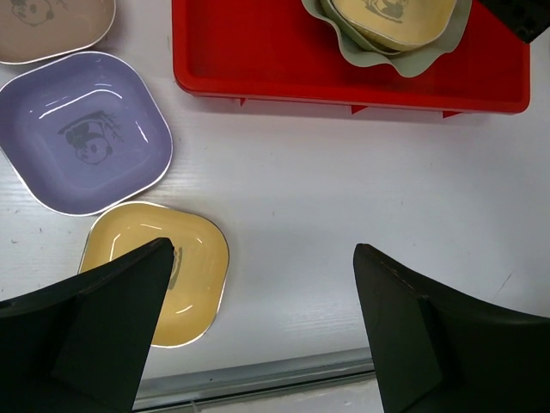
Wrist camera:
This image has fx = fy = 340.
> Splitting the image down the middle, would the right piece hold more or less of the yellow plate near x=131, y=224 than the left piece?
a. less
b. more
a.
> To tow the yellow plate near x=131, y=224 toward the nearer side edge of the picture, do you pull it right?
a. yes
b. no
b.
